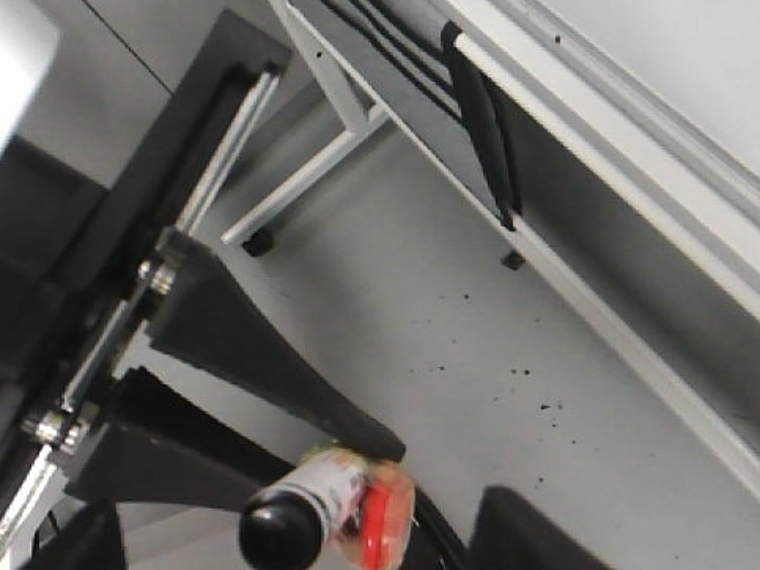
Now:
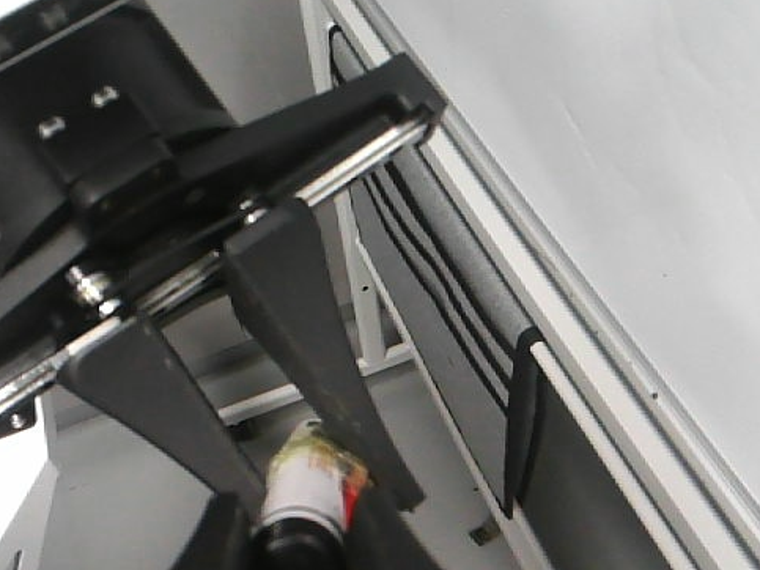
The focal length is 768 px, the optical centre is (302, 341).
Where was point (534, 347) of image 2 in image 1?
[457, 42]
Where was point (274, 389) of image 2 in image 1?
[274, 194]
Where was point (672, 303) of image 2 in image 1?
out of view
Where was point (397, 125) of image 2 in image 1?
moved
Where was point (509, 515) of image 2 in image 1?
[511, 228]
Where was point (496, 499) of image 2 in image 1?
[496, 217]
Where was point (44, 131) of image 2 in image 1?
moved
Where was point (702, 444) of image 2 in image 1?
[613, 72]
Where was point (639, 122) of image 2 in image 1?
out of view
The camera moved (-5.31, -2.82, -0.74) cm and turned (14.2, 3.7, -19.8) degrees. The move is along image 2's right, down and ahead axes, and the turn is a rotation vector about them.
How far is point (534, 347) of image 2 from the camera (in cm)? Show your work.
In image 1: (457, 42)
Lens distortion: small
With the camera's turn undone = (457, 42) rotated by (-14.2, -3.7, 19.8) degrees = (454, 301)
Disparity in x = 454 - 534 = -80 px
Pixels from centre = 454 - 302 = 152 px
Depth = (focal length · move right - pixels from centre · move ahead) / disparity = (768 · (-5.31) - 152 · (-0.74)) / (-80) = (-4078.08 - (-112.48)) / (-80) = -3965.6 / (-80) = 49.6 cm
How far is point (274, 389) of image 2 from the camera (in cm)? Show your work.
In image 1: (274, 194)
Lens distortion: small
With the camera's turn undone = (274, 194) rotated by (-14.2, -3.7, 19.8) degrees = (244, 373)
Disparity in x = 244 - 274 = -30 px
Pixels from centre = 244 - 302 = -58 px
Depth = (focal length · move right - pixels from centre · move ahead) / disparity = (768 · (-5.31) - (-58) · (-0.74)) / (-30) = (-4078.08 - 42.92) / (-30) = -4121 / (-30) = 137.4 cm
